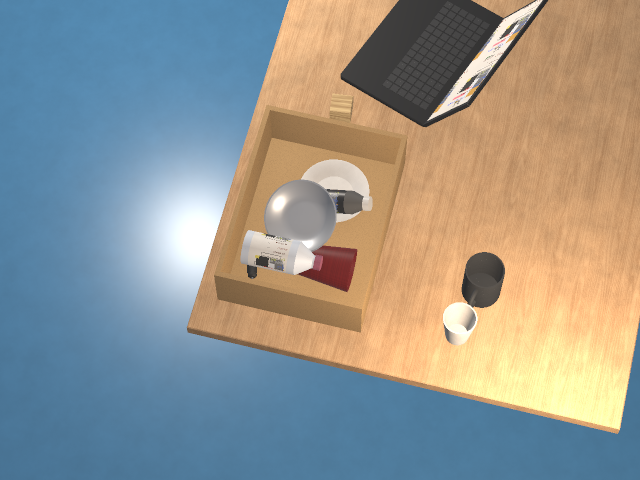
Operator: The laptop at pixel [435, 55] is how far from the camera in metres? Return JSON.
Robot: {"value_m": 3.51}
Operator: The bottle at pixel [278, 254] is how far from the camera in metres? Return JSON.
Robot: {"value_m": 3.15}
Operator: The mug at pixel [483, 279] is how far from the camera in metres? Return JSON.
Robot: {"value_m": 3.28}
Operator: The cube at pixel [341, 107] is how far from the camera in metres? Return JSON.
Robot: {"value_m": 3.41}
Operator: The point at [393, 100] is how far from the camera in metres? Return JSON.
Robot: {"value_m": 3.46}
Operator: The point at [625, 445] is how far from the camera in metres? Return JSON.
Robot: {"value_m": 4.10}
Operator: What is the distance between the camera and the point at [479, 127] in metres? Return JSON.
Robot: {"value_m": 3.44}
